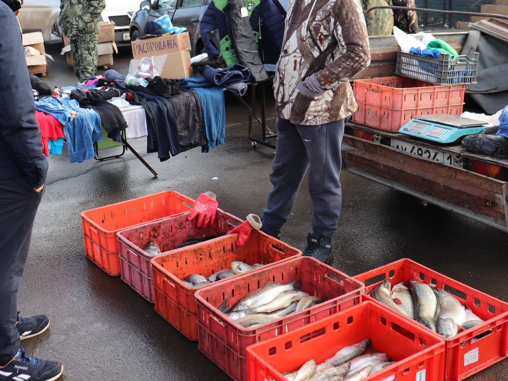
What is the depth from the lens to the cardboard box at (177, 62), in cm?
618.8
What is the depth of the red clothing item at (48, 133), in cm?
534.8
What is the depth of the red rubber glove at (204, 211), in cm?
437.9
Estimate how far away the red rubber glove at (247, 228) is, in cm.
402.7
